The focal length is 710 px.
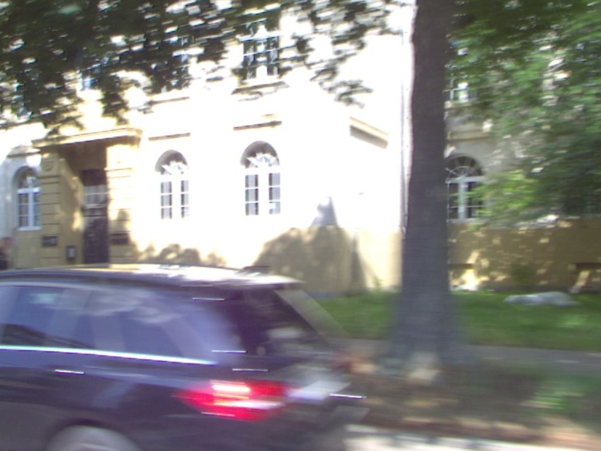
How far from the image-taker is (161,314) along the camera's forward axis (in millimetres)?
3829

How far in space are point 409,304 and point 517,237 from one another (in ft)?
61.7

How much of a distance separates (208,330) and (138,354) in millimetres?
393

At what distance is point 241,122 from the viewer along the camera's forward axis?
2218 cm

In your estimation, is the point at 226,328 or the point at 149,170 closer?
the point at 226,328

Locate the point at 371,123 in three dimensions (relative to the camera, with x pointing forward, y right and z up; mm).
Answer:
(24515, 2291, 3224)

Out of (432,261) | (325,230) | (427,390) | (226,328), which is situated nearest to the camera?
(226,328)

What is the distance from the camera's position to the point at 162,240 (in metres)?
23.2

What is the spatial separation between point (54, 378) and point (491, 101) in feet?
28.1

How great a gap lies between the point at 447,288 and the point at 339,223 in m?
14.2

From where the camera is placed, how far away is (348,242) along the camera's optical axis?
2190cm

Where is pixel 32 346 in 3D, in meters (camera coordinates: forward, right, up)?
(4.07, -1.60, -0.69)

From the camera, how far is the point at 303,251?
2105 cm

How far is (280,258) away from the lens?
21349 millimetres

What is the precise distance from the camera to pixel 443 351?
708 centimetres

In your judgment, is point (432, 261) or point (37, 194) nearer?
point (432, 261)

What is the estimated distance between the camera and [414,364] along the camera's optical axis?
7024mm

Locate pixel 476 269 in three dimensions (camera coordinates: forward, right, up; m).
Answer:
(25.45, 5.97, -1.48)

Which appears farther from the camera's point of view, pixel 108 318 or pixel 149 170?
pixel 149 170

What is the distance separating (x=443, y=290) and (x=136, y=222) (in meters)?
17.7

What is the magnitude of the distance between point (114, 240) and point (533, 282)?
1400 centimetres

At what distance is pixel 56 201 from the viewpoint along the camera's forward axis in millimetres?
24803

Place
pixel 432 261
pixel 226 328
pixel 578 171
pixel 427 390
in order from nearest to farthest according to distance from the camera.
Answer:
pixel 226 328, pixel 427 390, pixel 432 261, pixel 578 171
